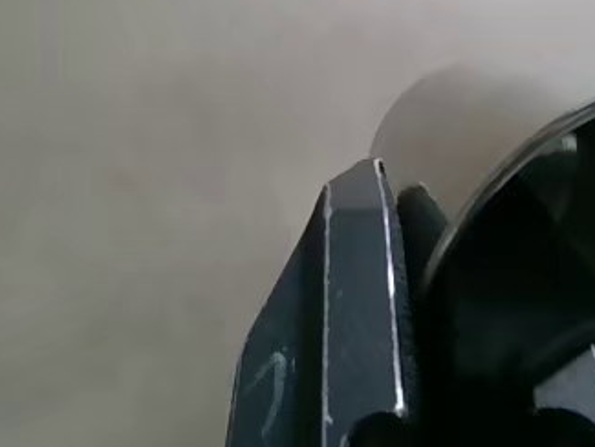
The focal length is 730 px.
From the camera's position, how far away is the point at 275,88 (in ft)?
0.598

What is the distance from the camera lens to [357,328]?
0.062m

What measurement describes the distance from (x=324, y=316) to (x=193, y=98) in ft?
0.394

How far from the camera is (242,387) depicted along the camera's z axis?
0.064 m

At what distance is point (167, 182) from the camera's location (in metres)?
0.166

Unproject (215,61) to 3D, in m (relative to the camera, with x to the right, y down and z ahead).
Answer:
(-0.020, -0.040, 0.179)

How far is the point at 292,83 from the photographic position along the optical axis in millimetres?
185

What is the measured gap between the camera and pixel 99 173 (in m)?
0.161

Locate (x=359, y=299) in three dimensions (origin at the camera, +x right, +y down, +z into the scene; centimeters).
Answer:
(0.6, 0.6, 6.4)

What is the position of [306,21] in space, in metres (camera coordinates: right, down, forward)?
(0.003, -0.055, 0.192)

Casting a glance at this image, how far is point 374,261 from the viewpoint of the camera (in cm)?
6.7

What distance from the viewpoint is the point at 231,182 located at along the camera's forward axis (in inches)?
6.71

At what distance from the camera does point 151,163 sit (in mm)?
165
